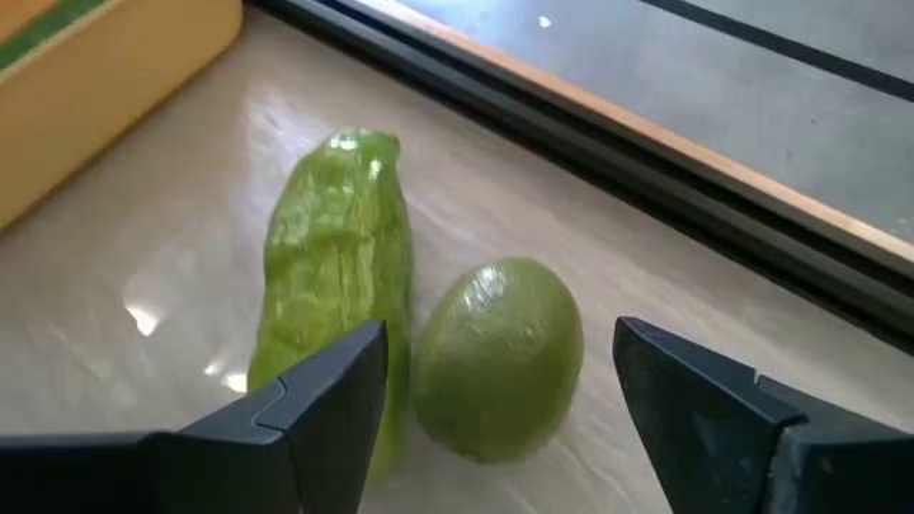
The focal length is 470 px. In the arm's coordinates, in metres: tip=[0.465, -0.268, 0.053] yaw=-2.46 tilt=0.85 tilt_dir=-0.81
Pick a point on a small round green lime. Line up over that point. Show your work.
Small round green lime: at (499, 363)
Where the gripper would land: (509, 339)
Offset right in the image ≈ -0.003 m
Offset up in the image ≈ -0.005 m
Image right, in the arm's axes = (cos(yaw), sin(yaw)) = (cos(-2.46), sin(-2.46)) = (-0.777, -0.630)
Image up, in the arm's axes = (-sin(yaw), cos(yaw)) = (0.630, -0.777)
Move = offset right * image right + offset up * image up = -0.003 * (-0.777, -0.630) + (-0.005) * (0.630, -0.777) = (-0.001, 0.006) m
Goal = tip + move = (0.465, -0.268) + (-0.001, 0.006) = (0.464, -0.262) m
Distance to move = sqrt((-0.001)^2 + 0.006^2) = 0.006 m
Lined up before moving (within 0.02 m)? 0.006 < 0.02, so yes
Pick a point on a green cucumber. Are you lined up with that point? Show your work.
Green cucumber: at (336, 271)
Where the gripper would land: (509, 339)
Offset right in the image ≈ -0.049 m
Offset up in the image ≈ 0.024 m
Image right, in the arm's axes = (cos(yaw), sin(yaw)) = (cos(-2.46), sin(-2.46)) = (-0.777, -0.630)
Image up, in the arm's axes = (-sin(yaw), cos(yaw)) = (0.630, -0.777)
Move = offset right * image right + offset up * image up = -0.049 * (-0.777, -0.630) + 0.024 * (0.630, -0.777) = (0.053, 0.012) m
Goal = tip + move = (0.465, -0.268) + (0.053, 0.012) = (0.518, -0.256) m
Distance to move = sqrt(0.053^2 + 0.012^2) = 0.054 m
Lined up (within 0.02 m)? 0.054 >= 0.02, so no
